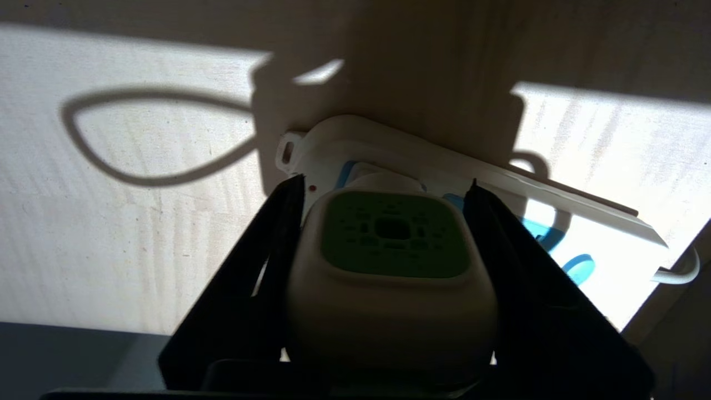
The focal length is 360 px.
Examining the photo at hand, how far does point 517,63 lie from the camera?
0.148m

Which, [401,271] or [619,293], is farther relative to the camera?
[619,293]

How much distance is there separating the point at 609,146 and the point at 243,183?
175 millimetres

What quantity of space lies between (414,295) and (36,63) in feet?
0.589

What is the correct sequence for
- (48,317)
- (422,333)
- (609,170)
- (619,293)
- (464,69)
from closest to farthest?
1. (422,333)
2. (464,69)
3. (609,170)
4. (619,293)
5. (48,317)

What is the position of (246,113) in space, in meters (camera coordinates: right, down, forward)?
(-0.049, -0.041, 0.161)

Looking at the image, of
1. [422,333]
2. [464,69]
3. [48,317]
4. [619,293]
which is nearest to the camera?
[422,333]

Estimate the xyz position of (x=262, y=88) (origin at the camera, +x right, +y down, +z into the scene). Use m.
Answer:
(-0.040, -0.050, 0.155)

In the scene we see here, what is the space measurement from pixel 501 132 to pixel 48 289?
0.915 feet

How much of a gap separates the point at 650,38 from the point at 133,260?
27.4 centimetres

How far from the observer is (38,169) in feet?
0.581

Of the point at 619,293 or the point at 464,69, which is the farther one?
the point at 619,293

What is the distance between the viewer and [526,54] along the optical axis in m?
0.146

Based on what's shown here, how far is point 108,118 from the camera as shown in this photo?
163 mm

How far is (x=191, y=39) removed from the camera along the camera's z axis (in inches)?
5.70

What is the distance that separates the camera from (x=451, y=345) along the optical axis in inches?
2.96

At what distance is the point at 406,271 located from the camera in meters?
0.082

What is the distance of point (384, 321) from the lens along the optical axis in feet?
0.246

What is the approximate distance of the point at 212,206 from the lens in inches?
7.42

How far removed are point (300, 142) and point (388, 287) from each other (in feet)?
0.334

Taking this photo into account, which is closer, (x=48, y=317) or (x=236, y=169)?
(x=236, y=169)

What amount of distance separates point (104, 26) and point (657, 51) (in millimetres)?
221

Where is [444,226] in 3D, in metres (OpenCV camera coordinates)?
(0.023, 0.006, 0.094)
